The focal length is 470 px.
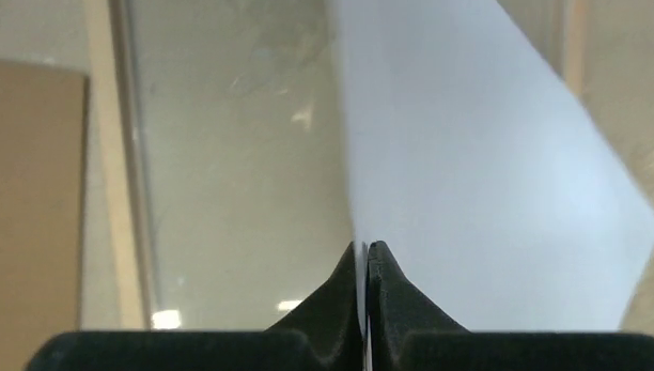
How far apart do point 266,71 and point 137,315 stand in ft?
0.662

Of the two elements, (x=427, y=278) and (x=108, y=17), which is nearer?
(x=108, y=17)

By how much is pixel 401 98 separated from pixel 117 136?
0.656ft

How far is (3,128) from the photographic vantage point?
327 mm

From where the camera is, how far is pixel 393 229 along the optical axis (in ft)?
1.168

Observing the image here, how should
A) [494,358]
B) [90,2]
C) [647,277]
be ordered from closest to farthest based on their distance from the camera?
1. [494,358]
2. [90,2]
3. [647,277]

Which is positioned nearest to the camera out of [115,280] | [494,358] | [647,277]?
[494,358]

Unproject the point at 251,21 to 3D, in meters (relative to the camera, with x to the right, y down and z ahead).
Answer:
(-0.050, -0.111, 0.326)

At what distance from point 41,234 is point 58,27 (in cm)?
14.0

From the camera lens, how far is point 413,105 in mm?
343

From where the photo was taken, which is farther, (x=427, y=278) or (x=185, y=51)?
(x=427, y=278)

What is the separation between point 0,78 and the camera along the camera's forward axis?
1.056 feet

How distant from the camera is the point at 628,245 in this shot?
1.223ft

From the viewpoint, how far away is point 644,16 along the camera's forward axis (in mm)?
343

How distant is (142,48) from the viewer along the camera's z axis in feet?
1.065

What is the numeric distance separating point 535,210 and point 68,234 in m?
0.350

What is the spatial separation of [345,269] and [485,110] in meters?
0.273

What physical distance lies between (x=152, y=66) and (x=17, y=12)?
85 mm

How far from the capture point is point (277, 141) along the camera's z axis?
0.340 metres

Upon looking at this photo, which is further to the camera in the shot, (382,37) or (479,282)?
(479,282)

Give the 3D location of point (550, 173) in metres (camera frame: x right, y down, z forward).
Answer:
(0.181, -0.010, 0.358)

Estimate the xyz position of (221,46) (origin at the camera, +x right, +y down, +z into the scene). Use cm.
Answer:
(-7.1, -9.4, 32.8)

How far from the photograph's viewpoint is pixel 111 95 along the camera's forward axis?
1.075 feet
